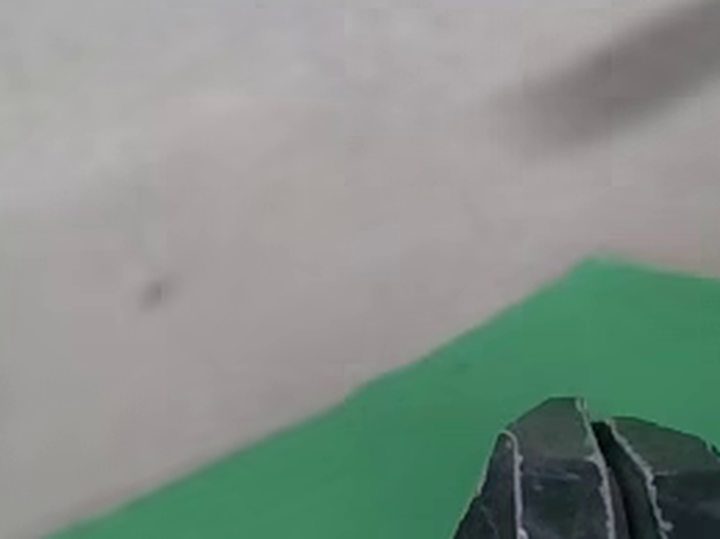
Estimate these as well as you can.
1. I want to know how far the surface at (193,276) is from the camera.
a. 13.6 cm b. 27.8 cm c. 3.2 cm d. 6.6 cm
a
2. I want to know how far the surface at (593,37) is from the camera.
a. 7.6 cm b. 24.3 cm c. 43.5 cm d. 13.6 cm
d
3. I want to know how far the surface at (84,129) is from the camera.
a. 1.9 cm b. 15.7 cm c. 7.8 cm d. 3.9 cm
b
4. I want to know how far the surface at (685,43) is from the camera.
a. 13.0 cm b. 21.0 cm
a
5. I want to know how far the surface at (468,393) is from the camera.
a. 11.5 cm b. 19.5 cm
a
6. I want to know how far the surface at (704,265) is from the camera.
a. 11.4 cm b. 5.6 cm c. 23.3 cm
a
